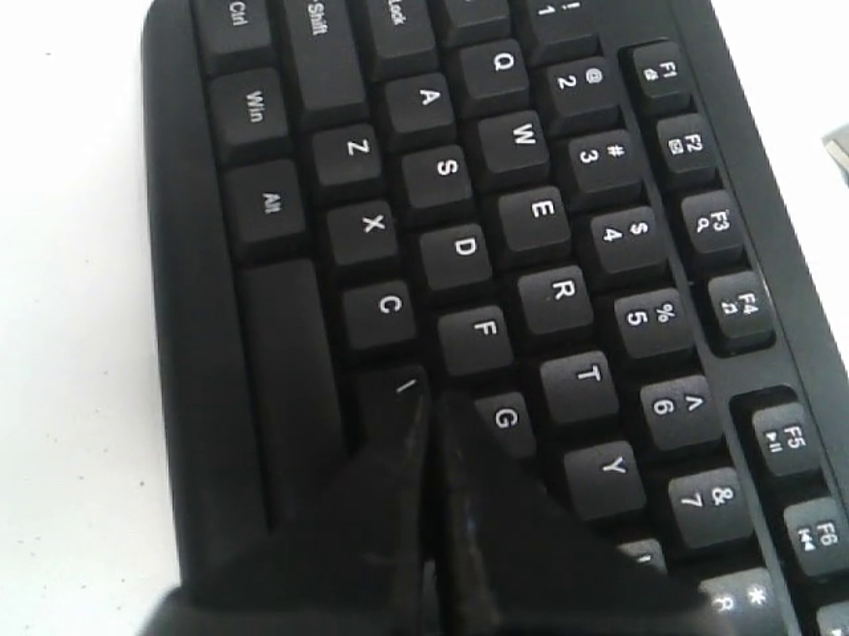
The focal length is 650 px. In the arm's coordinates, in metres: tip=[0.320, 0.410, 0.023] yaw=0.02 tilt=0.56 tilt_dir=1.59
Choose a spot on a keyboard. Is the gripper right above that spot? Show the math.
Keyboard: pixel (506, 202)
Where the gripper would land: (429, 470)
Offset right in the picture ≈ 0.016 m
Offset up in the picture ≈ 0.059 m
Picture right, in the arm's axes = (cos(yaw), sin(yaw)) = (cos(0.02), sin(0.02)) = (1.000, 0.020)
Picture up, in the arm's axes = (-sin(yaw), cos(yaw)) = (-0.020, 1.000)
Move = offset right × picture right + offset up × picture up = 0.016 × (1.000, 0.020) + 0.059 × (-0.020, 1.000) = (0.015, 0.059) m
Target = tip + move = (0.320, 0.410) + (0.015, 0.059) = (0.335, 0.469) m
Length of the move = √(0.015² + 0.059²) = 0.061 m
Lined up (within 0.02 m)? 0.061 ≥ 0.02, so no
